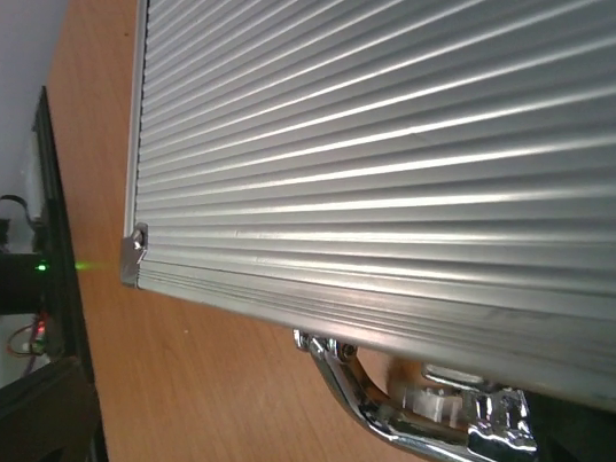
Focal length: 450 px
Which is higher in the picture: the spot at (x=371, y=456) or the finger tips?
The finger tips.

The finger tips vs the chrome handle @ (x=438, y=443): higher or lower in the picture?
Higher.

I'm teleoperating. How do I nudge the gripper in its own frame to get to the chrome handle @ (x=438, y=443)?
Right 3.6 cm, then down 3.1 cm, then forward 1.0 cm.

